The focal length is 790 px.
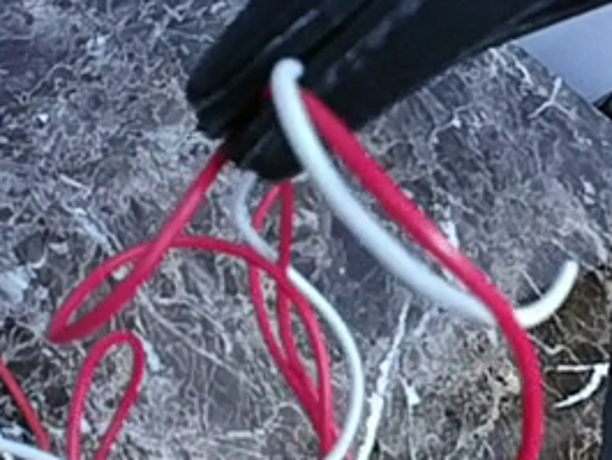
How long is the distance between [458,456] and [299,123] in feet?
0.867

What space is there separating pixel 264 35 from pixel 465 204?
348mm

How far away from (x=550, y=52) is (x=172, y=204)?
1.521 feet

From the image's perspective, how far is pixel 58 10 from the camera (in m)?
0.336

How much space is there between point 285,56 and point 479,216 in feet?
1.144

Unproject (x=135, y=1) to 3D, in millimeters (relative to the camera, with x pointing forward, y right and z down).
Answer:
(368, -84, -109)

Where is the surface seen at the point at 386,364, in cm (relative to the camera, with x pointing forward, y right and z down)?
(31.4, 3.2, 5.4)

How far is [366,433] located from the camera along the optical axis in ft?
0.948

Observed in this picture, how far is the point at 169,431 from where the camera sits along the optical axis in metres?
0.250

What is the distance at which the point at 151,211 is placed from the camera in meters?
0.301

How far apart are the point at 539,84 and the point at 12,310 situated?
1.397 ft

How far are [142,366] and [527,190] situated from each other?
277 mm

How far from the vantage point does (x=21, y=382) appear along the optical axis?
232 mm

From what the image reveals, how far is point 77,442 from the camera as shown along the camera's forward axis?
228 mm

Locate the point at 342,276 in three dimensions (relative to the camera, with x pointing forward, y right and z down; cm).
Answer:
(33.2, 1.5, 1.9)

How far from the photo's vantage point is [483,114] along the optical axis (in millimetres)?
480

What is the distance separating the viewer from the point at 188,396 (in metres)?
0.261

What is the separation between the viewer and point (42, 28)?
32.5 centimetres
